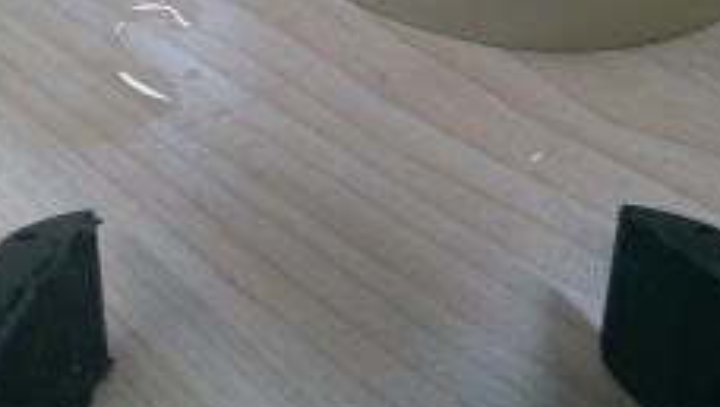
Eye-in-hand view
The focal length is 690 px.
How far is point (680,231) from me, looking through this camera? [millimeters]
82 mm.

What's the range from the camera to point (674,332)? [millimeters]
80 mm.

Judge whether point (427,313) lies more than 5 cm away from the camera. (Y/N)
Y.

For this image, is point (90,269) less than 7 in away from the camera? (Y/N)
Y.

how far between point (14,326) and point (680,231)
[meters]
0.072 m.

